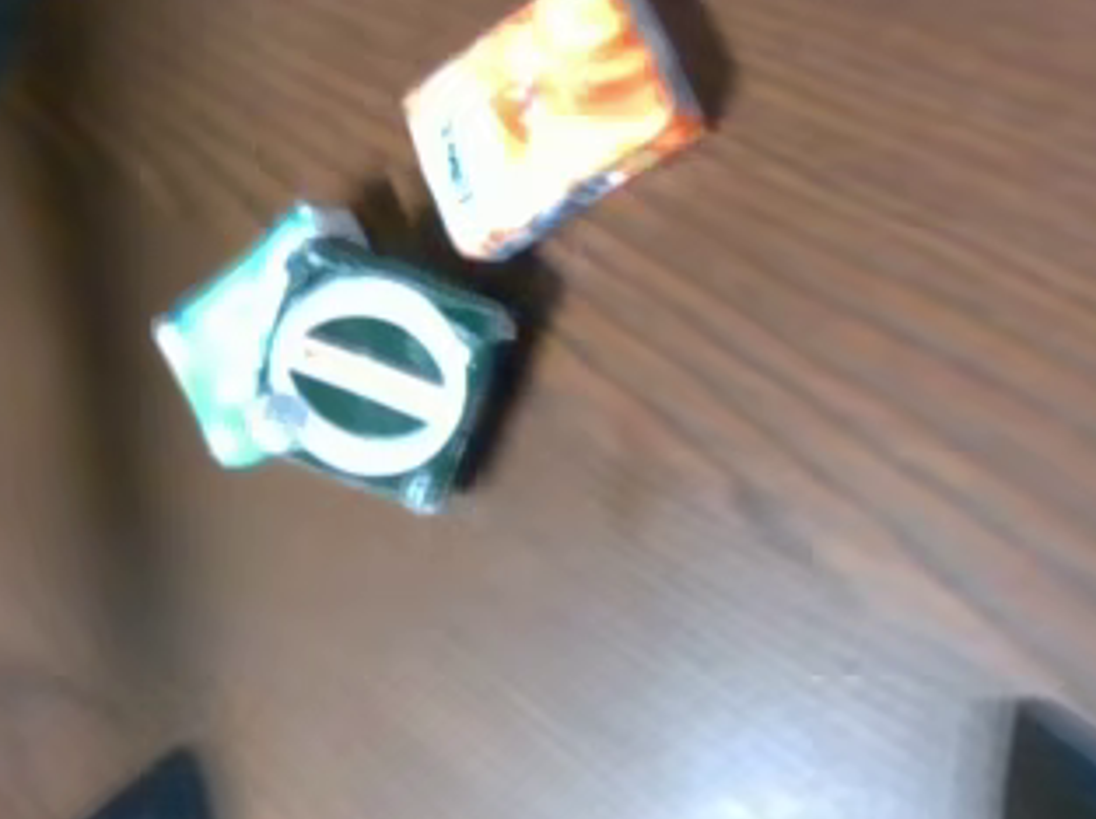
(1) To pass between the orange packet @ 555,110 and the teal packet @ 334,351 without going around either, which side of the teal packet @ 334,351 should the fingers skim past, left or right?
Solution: right
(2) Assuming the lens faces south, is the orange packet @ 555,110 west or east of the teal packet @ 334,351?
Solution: west
